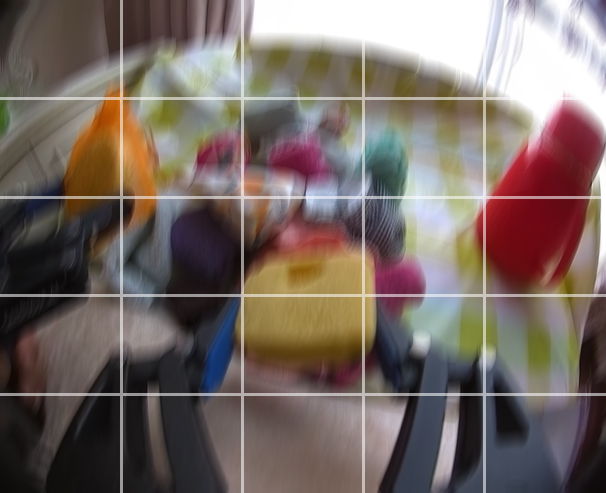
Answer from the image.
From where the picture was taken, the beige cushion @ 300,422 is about 10.9 centimetres away.
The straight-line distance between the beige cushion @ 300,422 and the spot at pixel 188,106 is 50.7 centimetres.
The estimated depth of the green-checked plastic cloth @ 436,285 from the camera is 22.0 centimetres.
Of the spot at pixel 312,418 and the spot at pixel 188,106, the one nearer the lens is the spot at pixel 312,418.
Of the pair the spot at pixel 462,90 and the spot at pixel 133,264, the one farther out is the spot at pixel 462,90.
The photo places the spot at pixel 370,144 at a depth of 28.2 centimetres.
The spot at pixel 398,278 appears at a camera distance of 14.8 centimetres.
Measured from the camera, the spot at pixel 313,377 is 15.1 centimetres away.
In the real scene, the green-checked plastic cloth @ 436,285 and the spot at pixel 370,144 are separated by 19.0 centimetres, point to point.
